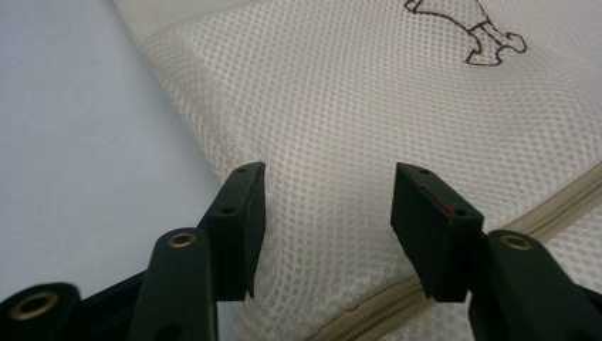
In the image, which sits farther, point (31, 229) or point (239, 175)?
point (31, 229)

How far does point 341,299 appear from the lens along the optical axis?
0.092 m

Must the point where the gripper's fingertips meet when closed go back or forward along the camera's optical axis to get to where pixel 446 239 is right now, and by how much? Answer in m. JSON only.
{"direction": "back", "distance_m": 0.043}

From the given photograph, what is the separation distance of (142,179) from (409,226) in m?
0.126

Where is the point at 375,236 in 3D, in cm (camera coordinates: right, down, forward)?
(2.7, 2.4, 11.2)

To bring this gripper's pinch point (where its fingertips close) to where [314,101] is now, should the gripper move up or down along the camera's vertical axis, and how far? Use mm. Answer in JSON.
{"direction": "up", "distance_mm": 45}

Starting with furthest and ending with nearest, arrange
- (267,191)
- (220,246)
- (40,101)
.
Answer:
(40,101), (267,191), (220,246)

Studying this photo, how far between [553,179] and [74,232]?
8.20 inches

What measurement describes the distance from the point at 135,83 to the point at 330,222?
0.154 meters

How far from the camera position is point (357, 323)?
0.089m

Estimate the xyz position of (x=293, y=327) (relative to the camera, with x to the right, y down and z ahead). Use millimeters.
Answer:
(-2, 46, 90)

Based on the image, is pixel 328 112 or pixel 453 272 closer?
pixel 453 272

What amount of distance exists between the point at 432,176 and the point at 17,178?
7.54 inches

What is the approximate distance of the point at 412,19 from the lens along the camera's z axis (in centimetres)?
20.0

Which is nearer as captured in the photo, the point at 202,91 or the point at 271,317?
the point at 271,317

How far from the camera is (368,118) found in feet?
0.554

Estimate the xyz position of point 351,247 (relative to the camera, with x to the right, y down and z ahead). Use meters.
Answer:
(0.018, 0.027, 0.109)

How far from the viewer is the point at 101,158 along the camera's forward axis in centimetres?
15.9

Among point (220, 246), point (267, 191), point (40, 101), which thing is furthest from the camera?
point (40, 101)

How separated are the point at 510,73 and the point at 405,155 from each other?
0.094 m

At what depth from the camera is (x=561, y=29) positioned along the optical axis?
0.677 ft

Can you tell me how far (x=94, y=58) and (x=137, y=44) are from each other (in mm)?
29

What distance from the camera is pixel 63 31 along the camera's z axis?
0.228 meters

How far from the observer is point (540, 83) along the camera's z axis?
175 millimetres

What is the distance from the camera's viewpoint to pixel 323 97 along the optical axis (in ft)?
0.563

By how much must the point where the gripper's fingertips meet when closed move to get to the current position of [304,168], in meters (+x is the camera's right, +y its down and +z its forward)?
(-0.008, -0.009, 0.031)

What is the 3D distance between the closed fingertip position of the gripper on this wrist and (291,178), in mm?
29
